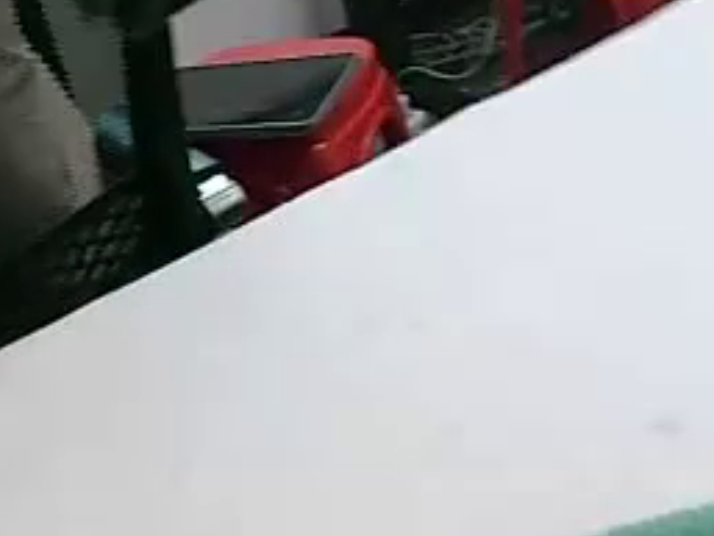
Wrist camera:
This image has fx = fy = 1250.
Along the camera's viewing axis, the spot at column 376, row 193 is 22 inches out.
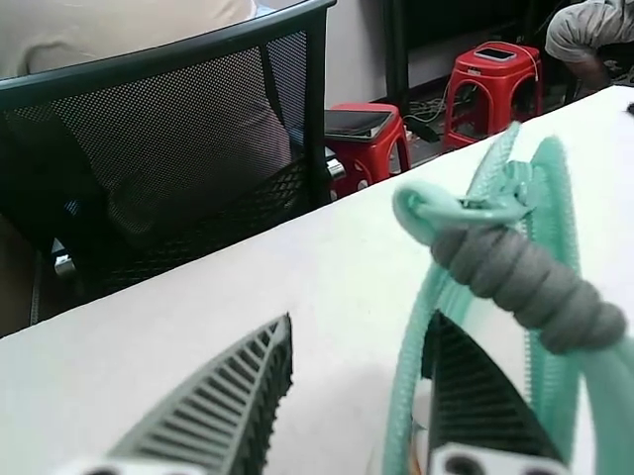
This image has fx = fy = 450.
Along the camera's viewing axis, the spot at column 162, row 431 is 3 inches out.
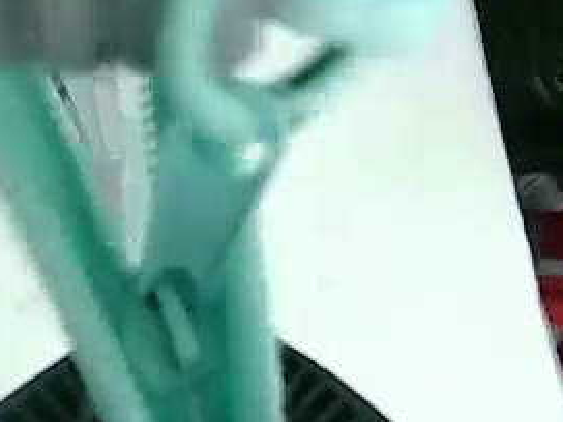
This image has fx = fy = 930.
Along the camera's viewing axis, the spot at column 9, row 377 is 13 inches out.
